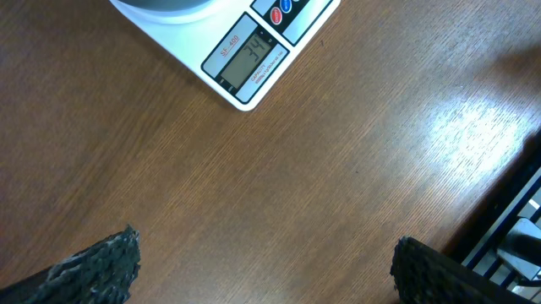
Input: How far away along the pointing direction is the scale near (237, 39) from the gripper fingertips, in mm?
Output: 205
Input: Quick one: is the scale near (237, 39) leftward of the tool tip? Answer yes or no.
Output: yes
